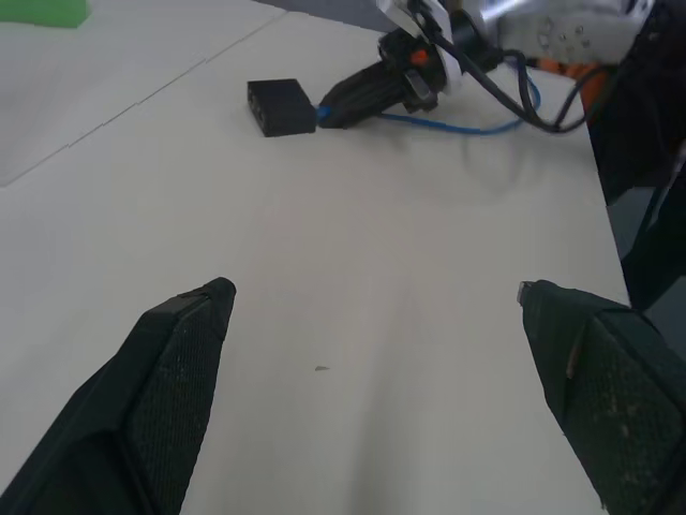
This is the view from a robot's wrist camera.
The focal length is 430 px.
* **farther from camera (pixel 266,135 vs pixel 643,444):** pixel 266,135
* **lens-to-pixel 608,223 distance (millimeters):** 347
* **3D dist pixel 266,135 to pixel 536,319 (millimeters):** 304
